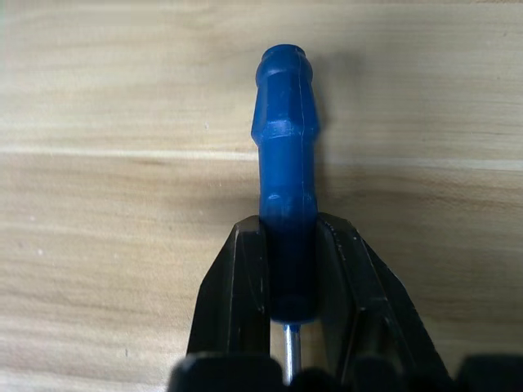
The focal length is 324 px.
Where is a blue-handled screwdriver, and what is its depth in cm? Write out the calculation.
Location: (285, 172)
Edge pixels: (285, 45), (285, 352)
Size in the image = 352 - 45 = 307 px
Physical size: about 9.7 cm
Distance from the camera = focal length * physical size / size in the image = 324 * 9.7 / 307 = 10.2 cm
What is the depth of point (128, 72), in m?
0.145
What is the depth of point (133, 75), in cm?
14.4
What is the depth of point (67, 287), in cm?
11.7
